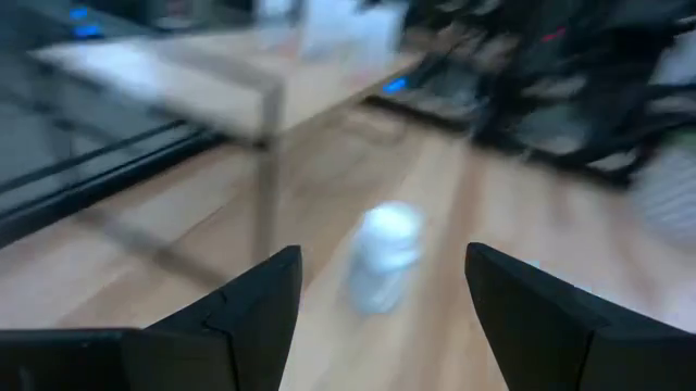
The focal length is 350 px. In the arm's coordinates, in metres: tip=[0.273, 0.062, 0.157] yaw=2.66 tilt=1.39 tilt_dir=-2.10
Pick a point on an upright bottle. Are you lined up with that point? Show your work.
Upright bottle: at (380, 255)
Spot straight below the gripper: below the image
Error right in the image: about 0.035 m
Error up in the image: about 0.125 m
Image right, in the arm's axes = (cos(yaw), sin(yaw)) = (cos(2.66), sin(2.66)) = (-0.886, 0.463)
Image up, in the arm's axes = (-sin(yaw), cos(yaw)) = (-0.463, -0.886)
Move = error right * image right + error up * image up = 0.035 * (-0.886, 0.463) + 0.125 * (-0.463, -0.886) = (-0.089, -0.095) m
New position = tip + move = (0.273, 0.062) + (-0.089, -0.095) = (0.184, -0.033) m
Length of the move = sqrt((-0.089)^2 + (-0.095)^2) = 0.130 m
Lined up (within 0.02 m)? 0.130 >= 0.02, so no
